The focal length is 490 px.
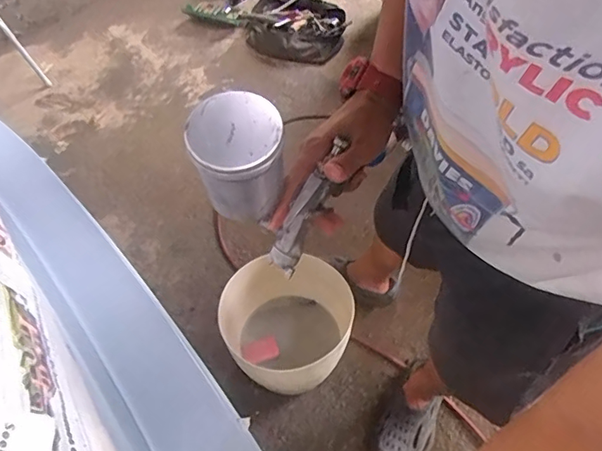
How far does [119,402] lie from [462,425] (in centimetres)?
95.5

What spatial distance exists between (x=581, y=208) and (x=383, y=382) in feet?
3.72

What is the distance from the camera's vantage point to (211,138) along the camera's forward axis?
389mm

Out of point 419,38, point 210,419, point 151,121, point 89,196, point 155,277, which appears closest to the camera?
point 419,38

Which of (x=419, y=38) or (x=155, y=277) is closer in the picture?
(x=419, y=38)

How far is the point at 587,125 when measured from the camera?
251 millimetres

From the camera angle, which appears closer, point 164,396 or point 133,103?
point 164,396

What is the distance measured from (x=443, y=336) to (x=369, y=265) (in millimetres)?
661

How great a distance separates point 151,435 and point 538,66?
590 mm

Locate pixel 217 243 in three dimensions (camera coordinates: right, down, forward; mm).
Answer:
(-286, 62, 1665)

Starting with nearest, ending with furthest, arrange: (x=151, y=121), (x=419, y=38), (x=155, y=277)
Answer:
1. (x=419, y=38)
2. (x=155, y=277)
3. (x=151, y=121)

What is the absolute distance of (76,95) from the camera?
85.27 inches

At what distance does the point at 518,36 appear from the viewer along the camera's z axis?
244 mm

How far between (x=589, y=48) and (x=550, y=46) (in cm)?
1.8

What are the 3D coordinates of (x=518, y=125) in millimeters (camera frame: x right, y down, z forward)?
(129, -60, 288)

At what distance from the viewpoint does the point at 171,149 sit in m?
1.92

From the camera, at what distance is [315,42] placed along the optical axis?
2.17 meters

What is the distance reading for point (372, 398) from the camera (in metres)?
1.31

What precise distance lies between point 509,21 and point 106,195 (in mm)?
1755

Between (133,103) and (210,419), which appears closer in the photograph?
(210,419)

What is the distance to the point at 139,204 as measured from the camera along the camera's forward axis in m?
1.77

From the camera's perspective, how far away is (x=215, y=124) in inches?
15.54

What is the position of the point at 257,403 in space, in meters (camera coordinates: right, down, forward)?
(-0.115, 0.473, 1.291)
